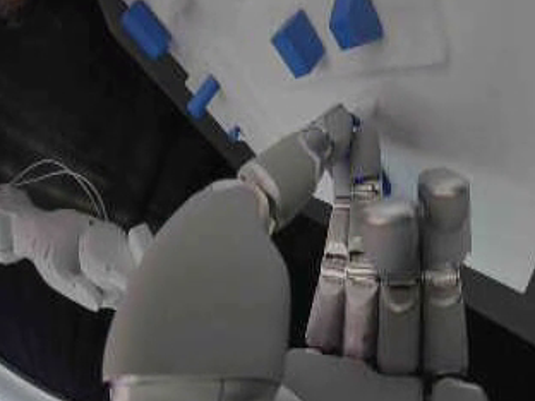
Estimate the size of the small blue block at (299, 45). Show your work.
Physical size ≈ 2.0 cm
Opposite edges: (285, 23), (313, 67)
Size in the image = √((313 - 285)² + (67 - 23)²) = 52 px
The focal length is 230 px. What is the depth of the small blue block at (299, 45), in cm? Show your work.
Distance from the camera = focal length × physical size / size in the image = 230 × 2.0 / 52 = 8.8 cm
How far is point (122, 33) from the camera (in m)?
0.398
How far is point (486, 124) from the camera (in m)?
0.079
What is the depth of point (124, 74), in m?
0.476
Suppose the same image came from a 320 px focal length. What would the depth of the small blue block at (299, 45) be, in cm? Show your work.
Distance from the camera = focal length × physical size / size in the image = 320 × 2.0 / 52 = 12.3 cm
